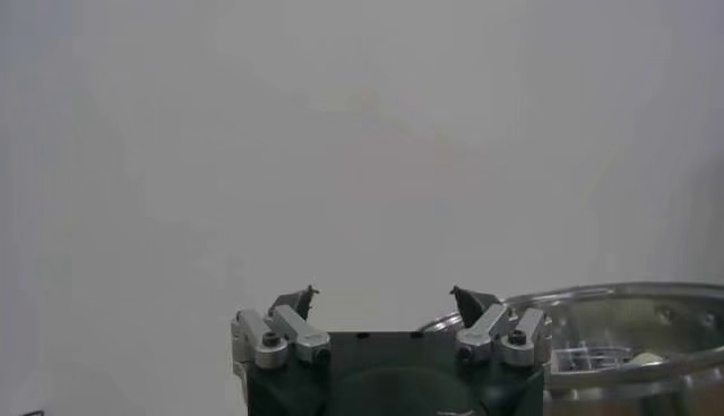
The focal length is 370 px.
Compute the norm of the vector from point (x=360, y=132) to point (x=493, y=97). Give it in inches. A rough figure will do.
about 11 inches
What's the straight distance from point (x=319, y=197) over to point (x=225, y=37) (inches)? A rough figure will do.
about 13 inches
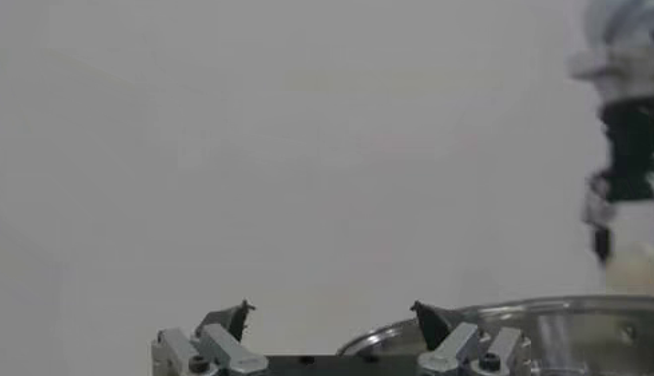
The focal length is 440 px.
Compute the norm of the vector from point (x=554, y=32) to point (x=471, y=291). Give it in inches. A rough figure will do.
about 19 inches
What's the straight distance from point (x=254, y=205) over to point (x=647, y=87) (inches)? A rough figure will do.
about 20 inches
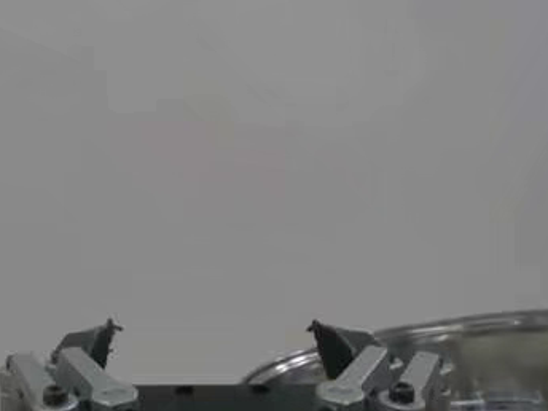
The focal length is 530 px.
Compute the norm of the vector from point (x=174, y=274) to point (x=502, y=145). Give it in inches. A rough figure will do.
about 20 inches
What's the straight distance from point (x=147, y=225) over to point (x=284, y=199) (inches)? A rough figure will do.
about 7 inches
